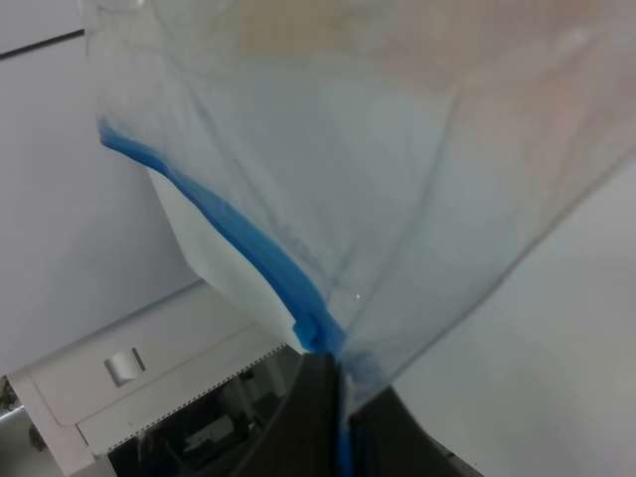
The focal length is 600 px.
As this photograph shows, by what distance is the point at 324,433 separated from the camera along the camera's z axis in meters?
0.09

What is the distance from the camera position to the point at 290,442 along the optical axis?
3.32 inches

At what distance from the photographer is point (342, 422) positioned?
0.10 meters

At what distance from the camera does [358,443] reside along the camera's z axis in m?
0.09

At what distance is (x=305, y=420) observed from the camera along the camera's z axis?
0.294 feet

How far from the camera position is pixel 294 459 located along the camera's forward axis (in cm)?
8.1

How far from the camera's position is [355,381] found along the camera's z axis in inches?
4.01

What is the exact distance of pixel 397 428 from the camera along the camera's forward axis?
0.287 feet

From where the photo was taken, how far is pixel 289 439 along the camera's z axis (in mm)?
85
